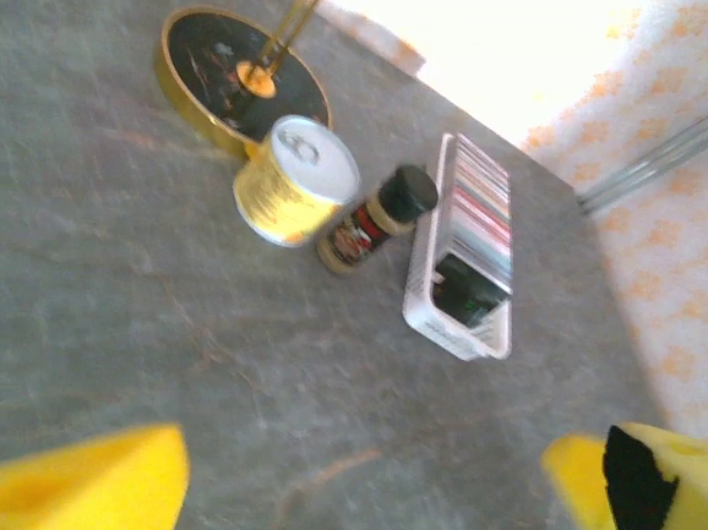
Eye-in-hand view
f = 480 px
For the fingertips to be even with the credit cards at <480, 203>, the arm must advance 413 mm.
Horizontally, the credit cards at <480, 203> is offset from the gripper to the right.
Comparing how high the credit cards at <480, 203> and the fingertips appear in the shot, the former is higher.
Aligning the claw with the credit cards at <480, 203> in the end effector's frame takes 91 mm right and 81 mm down.
